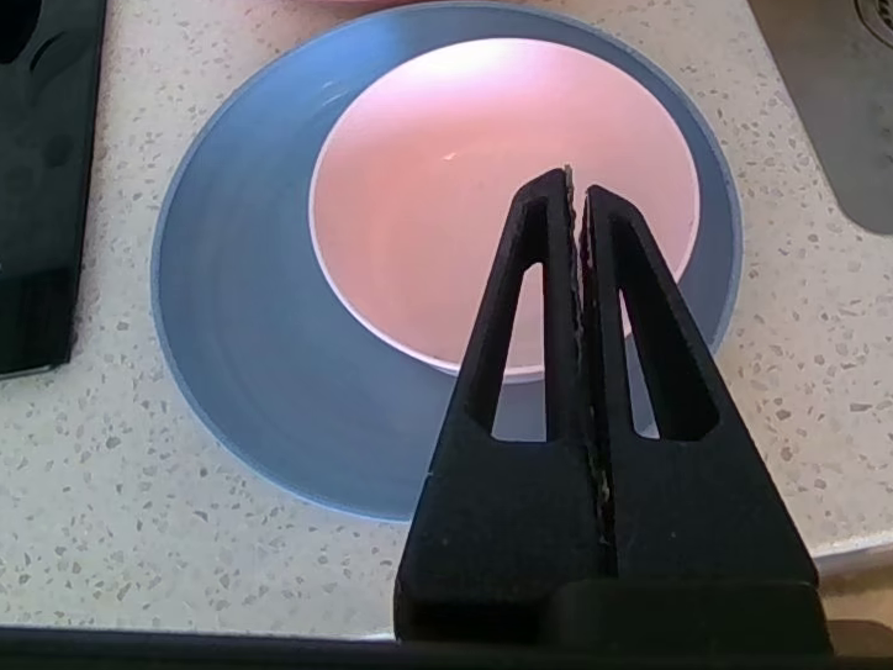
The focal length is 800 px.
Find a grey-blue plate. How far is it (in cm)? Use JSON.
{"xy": [310, 396], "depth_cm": 25.9}
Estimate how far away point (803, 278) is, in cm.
28.1
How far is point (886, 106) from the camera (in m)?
0.577
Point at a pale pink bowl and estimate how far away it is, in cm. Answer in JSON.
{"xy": [507, 106], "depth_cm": 28.1}
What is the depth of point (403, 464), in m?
0.249
